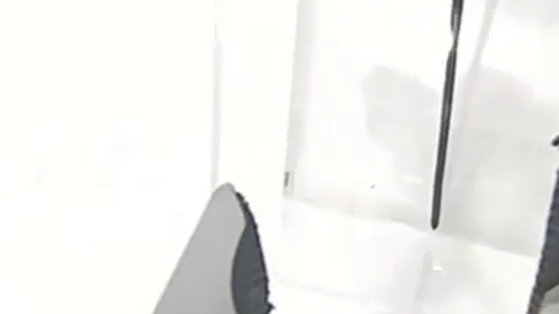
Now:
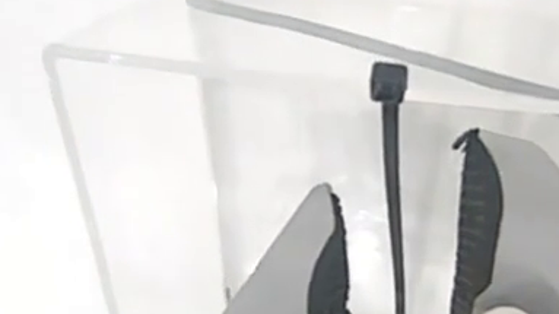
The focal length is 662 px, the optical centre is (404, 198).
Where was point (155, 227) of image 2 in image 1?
[239, 111]
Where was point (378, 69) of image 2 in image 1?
out of view
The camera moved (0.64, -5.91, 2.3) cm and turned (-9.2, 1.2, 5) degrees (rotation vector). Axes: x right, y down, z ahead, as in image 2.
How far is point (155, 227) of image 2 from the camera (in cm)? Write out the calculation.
In image 1: (239, 111)
Lens distortion: small
With the camera's turn undone = (239, 111) rotated by (9.2, -1.2, -5) degrees = (206, 15)
Parallax in y = 15 − 227 = -212 px
Pixels from centre = 15 − 198 = -183 px
Depth = (focal length × move down − pixels from centre × move ahead) ÷ parallax = (662 × (-5.91) − (-183) × 2.3) ÷ (-212) = (-3912.42 − (-420.9)) ÷ (-212) = -3491.52 ÷ (-212) = 16.5 cm
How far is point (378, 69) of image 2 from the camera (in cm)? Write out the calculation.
In image 1: out of view, so can't triangulate
Depth by eye ≈ 8.4 cm
